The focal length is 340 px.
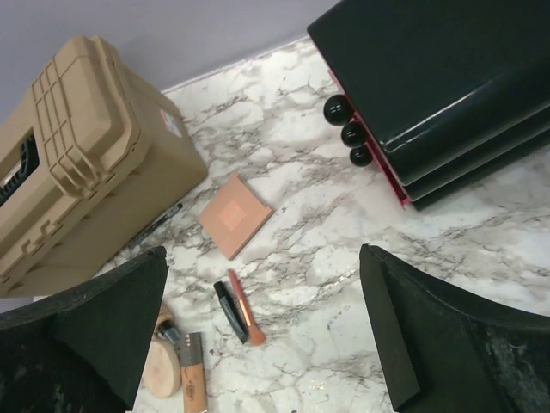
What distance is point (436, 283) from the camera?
0.097 metres

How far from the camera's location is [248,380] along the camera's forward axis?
0.478m

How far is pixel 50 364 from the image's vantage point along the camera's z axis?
7.2 cm

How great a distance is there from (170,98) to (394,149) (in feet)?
1.831

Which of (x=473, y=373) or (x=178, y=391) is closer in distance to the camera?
(x=473, y=373)

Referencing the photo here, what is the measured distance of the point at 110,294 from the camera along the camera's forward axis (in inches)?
3.86

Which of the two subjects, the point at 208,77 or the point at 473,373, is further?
the point at 208,77

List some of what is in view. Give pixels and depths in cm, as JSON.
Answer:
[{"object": "flat square compact", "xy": [235, 214], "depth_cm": 53.5}, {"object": "slim black-and-red tube", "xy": [230, 311], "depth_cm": 49.7}]

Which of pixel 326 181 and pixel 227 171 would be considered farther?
pixel 227 171

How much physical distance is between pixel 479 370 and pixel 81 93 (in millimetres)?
513

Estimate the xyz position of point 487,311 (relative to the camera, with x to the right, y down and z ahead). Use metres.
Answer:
(0.047, 0.023, 0.075)

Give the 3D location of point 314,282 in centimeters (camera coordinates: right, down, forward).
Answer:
(5.0, 10.1, 46.4)

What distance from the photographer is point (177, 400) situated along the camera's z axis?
0.526 meters

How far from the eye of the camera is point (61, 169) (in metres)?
0.428

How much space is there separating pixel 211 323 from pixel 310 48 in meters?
0.471

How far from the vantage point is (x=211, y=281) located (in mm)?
544

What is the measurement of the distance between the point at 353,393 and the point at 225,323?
210 mm

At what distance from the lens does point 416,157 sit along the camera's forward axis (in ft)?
0.876
